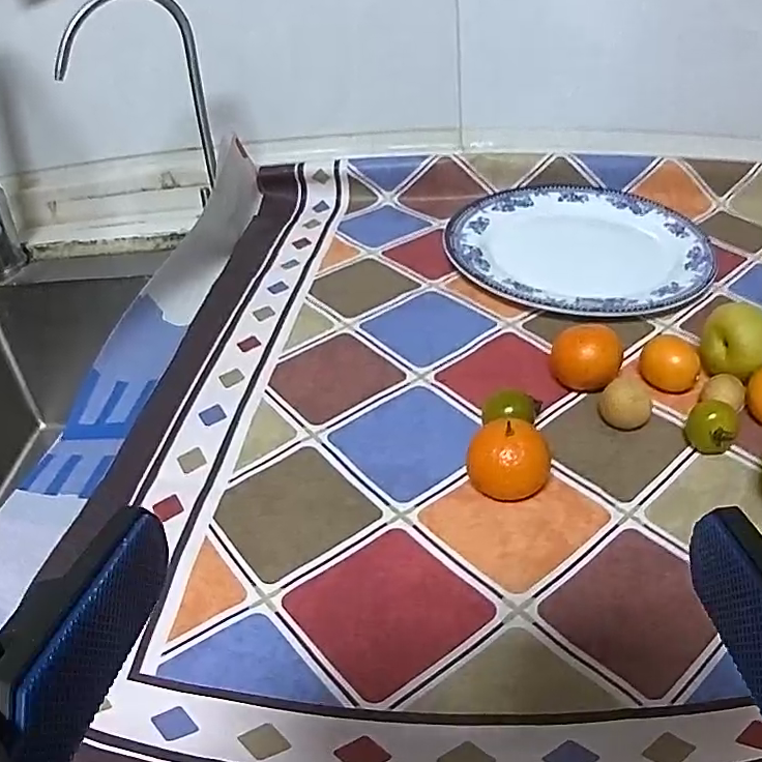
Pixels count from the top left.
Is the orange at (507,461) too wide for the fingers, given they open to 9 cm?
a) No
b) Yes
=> a
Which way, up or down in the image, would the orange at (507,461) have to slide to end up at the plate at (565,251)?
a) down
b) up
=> b
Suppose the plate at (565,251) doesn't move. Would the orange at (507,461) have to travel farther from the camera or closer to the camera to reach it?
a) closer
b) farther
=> b
